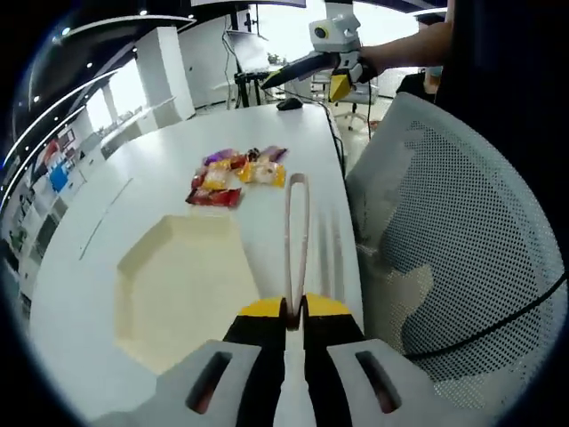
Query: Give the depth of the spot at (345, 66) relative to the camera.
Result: 20.1 centimetres
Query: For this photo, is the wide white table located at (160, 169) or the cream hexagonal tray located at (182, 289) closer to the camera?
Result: the cream hexagonal tray
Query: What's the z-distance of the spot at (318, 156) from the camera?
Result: 35.9 centimetres
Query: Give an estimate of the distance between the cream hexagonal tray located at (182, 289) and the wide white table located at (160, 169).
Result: 37.5 centimetres
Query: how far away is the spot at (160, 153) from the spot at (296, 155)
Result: 46.0 centimetres
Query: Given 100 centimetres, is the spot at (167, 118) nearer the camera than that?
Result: no
